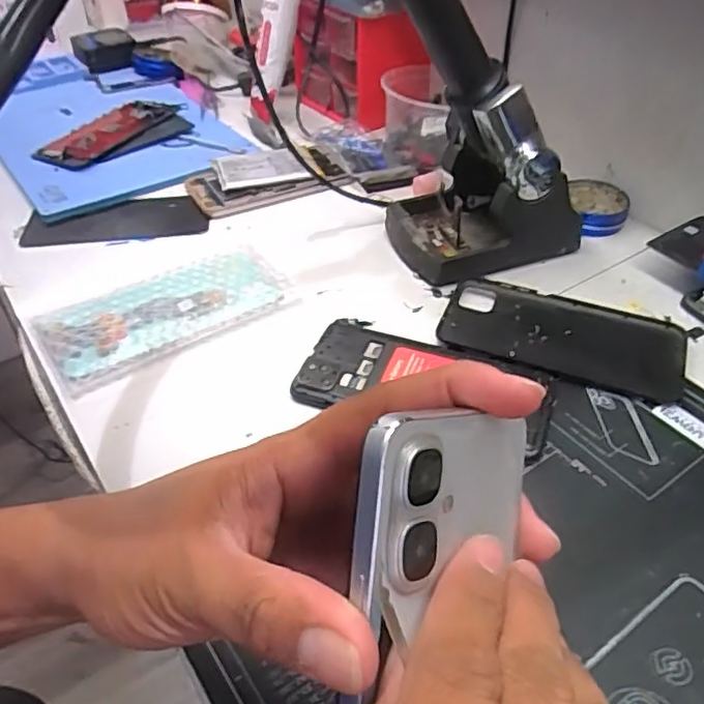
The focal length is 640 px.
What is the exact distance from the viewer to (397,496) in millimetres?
167

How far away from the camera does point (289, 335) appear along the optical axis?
48.3 centimetres

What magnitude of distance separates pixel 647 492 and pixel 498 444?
19.4 cm

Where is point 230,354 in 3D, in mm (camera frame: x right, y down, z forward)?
(-87, 2, 460)

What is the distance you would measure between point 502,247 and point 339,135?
0.258 meters

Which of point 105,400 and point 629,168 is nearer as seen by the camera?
point 105,400

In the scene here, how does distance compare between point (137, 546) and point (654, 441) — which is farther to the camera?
point (654, 441)

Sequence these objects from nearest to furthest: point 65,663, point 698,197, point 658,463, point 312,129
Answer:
1. point 658,463
2. point 698,197
3. point 312,129
4. point 65,663

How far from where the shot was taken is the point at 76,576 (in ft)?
0.693

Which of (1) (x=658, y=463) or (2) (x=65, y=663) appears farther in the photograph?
(2) (x=65, y=663)

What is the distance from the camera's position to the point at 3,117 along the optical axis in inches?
28.66

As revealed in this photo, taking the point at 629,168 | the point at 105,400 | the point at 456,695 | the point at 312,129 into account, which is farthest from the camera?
the point at 312,129

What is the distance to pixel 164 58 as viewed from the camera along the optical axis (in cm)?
81.4

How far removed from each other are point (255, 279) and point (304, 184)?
0.154 metres

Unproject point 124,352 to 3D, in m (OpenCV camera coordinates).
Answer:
(-0.149, 0.000, 0.424)

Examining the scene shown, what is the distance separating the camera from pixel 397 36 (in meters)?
0.644

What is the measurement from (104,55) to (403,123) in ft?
1.364

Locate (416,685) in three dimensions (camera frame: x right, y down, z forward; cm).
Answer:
(1.5, 7.5, 14.5)

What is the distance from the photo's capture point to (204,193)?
0.592 meters

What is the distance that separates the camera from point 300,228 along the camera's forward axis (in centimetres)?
55.4

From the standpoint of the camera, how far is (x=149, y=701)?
101.7cm

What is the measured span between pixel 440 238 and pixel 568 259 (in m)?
0.108

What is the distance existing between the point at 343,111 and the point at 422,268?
0.323m
